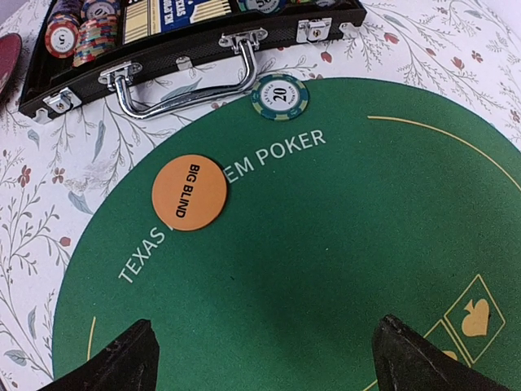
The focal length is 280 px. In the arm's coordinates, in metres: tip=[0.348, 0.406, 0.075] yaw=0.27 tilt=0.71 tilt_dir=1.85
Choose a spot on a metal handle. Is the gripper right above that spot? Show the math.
Metal handle: at (201, 95)
Where the gripper would land: (266, 311)
Error right in the image ≈ -0.042 m
Error up in the image ≈ 0.142 m
Image right, in the arm's axes = (cos(yaw), sin(yaw)) = (cos(0.27), sin(0.27)) = (0.964, 0.267)
Image up, in the arm's axes = (-sin(yaw), cos(yaw)) = (-0.267, 0.964)
Move = error right · image right + error up · image up = -0.042 · (0.964, 0.267) + 0.142 · (-0.267, 0.964) = (-0.078, 0.126) m
New position = tip + move = (0.348, 0.406) + (-0.078, 0.126) = (0.270, 0.532) m
Length of the move = √((-0.078)² + 0.126²) = 0.148 m
Lined up (within 0.02 m)? 0.148 ≥ 0.02, so no
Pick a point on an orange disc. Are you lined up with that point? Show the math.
Orange disc: at (189, 191)
Where the gripper would land: (266, 311)
Error right in the image ≈ -0.046 m
Error up in the image ≈ 0.074 m
Image right, in the arm's axes = (cos(yaw), sin(yaw)) = (cos(0.27), sin(0.27)) = (0.964, 0.267)
Image up, in the arm's axes = (-sin(yaw), cos(yaw)) = (-0.267, 0.964)
Move = error right · image right + error up · image up = -0.046 · (0.964, 0.267) + 0.074 · (-0.267, 0.964) = (-0.064, 0.059) m
New position = tip + move = (0.348, 0.406) + (-0.064, 0.059) = (0.284, 0.465) m
Length of the move = √((-0.064)² + 0.059²) = 0.087 m
Lined up (within 0.02 m)? 0.087 ≥ 0.02, so no
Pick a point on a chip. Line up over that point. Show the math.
Chip: at (279, 95)
Where the gripper would land: (266, 311)
Error right in the image ≈ 0.013 m
Error up in the image ≈ 0.141 m
Image right, in the arm's axes = (cos(yaw), sin(yaw)) = (cos(0.27), sin(0.27)) = (0.964, 0.267)
Image up, in the arm's axes = (-sin(yaw), cos(yaw)) = (-0.267, 0.964)
Move = error right · image right + error up · image up = 0.013 · (0.964, 0.267) + 0.141 · (-0.267, 0.964) = (-0.025, 0.139) m
New position = tip + move = (0.348, 0.406) + (-0.025, 0.139) = (0.323, 0.545) m
Length of the move = √((-0.025)² + 0.139²) = 0.141 m
Lined up before the move (within 0.02 m)? 0.141 ≥ 0.02, so no
